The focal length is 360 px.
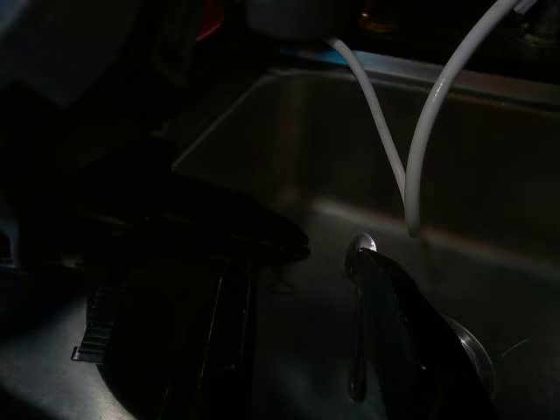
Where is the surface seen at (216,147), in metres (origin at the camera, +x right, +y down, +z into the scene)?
(-0.055, -0.048, 0.310)

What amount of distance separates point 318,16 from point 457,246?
323 millimetres

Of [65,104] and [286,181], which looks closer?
[65,104]

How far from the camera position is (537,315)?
0.402m

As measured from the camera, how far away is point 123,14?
67mm

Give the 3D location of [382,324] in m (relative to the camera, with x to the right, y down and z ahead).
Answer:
(0.025, 0.030, 0.085)

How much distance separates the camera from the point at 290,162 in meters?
0.427

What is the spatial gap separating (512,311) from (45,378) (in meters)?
0.455

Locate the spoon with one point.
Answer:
(363, 241)

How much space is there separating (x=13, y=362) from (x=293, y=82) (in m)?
0.329

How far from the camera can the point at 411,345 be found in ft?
0.225

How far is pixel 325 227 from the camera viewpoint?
0.468m

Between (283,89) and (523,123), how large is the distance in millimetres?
245

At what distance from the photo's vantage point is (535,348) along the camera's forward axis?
0.382 m

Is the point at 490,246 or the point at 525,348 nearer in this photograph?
the point at 525,348

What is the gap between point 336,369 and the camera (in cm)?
36.1

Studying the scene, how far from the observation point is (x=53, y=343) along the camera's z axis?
16.0 cm

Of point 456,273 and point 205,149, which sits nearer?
point 205,149
